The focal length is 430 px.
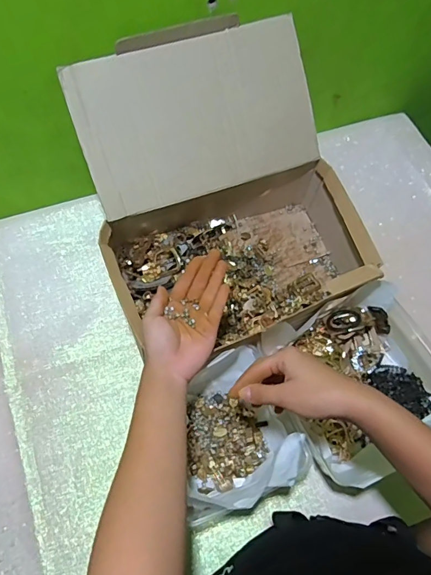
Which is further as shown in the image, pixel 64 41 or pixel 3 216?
pixel 3 216

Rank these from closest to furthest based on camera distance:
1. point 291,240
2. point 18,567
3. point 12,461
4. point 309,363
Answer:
point 309,363, point 18,567, point 12,461, point 291,240

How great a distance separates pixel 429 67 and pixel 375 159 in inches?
8.01

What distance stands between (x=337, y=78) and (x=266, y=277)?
14.22 inches

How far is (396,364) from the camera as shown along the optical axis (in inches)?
23.12

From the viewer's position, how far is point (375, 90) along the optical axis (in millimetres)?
759

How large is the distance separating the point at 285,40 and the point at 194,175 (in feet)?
0.69

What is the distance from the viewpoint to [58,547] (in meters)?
0.47

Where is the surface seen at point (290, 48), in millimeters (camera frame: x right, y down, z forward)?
(99, -316, 575)

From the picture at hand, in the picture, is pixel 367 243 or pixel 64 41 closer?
pixel 64 41

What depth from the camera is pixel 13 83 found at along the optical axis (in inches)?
20.40

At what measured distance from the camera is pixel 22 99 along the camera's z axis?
0.54 m

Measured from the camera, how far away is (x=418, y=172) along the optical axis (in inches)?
29.22

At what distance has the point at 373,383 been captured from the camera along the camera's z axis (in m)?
0.57

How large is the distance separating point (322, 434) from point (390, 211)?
0.39 metres

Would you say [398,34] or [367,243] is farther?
[398,34]

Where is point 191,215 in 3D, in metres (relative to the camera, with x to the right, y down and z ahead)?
(-0.036, -0.105, 0.630)

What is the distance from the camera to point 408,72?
30.48 inches

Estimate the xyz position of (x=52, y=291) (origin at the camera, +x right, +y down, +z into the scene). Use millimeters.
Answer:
(-243, 6, 630)

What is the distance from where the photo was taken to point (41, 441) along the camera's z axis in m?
0.53

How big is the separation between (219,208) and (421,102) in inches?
20.01

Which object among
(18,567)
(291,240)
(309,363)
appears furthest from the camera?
(291,240)

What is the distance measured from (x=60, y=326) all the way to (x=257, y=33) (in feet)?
1.56
